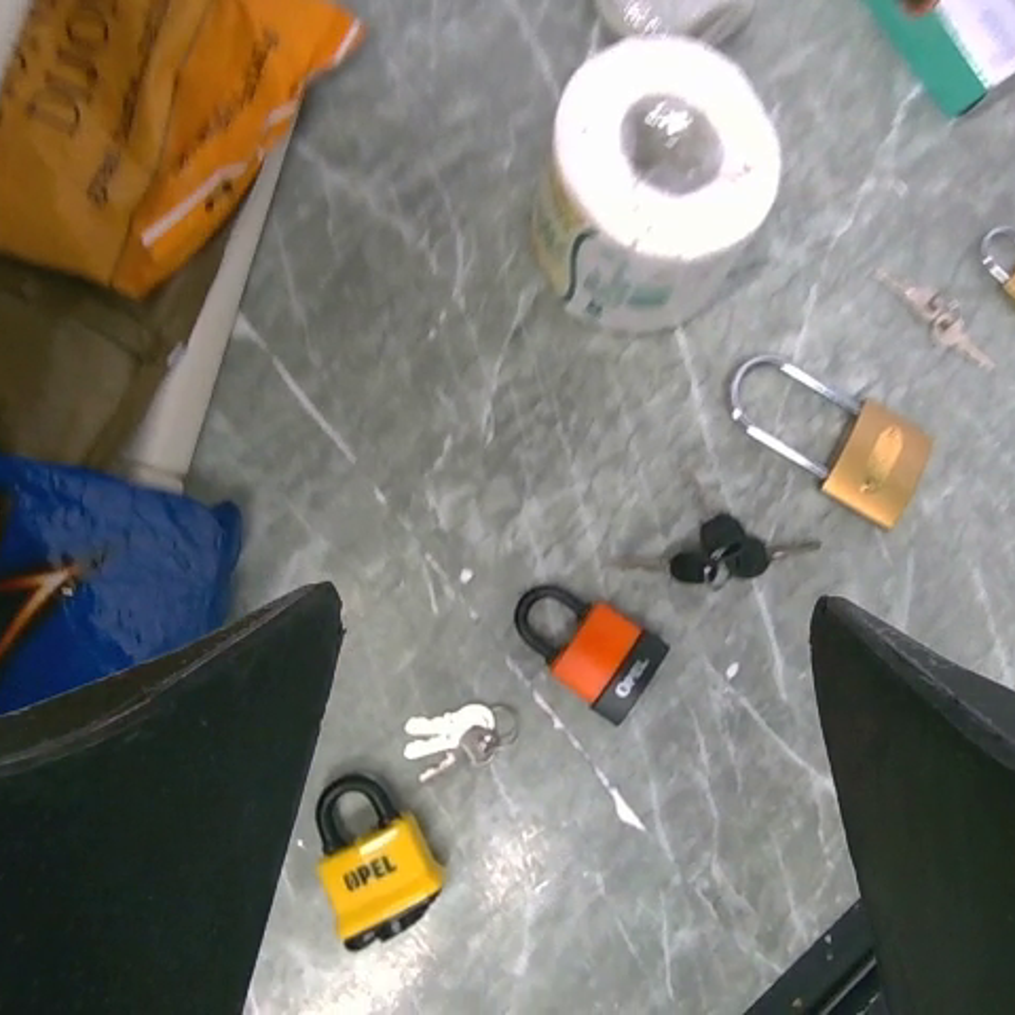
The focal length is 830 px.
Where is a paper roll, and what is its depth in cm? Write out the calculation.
Location: (660, 185)
Endpoints: (625, 331), (692, 41)
Span in pixels = sqrt((692 - 625)^2 + (331 - 41)^2) = 298 px
True span ≈ 13.0 cm
Depth = focal length * true span / span in pixels = 830 * 13.0 / 298 = 36.2 cm
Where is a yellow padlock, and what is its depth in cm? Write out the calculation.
Location: (383, 878)
Endpoints: (348, 774), (400, 931)
Span in pixels = sqrt((400 - 348)^2 + (931 - 774)^2) = 165 px
True span ≈ 7.0 cm
Depth = focal length * true span / span in pixels = 830 * 7.0 / 165 = 35.2 cm
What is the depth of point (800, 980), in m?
0.415
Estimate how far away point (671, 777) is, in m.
0.411
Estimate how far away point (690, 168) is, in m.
0.348
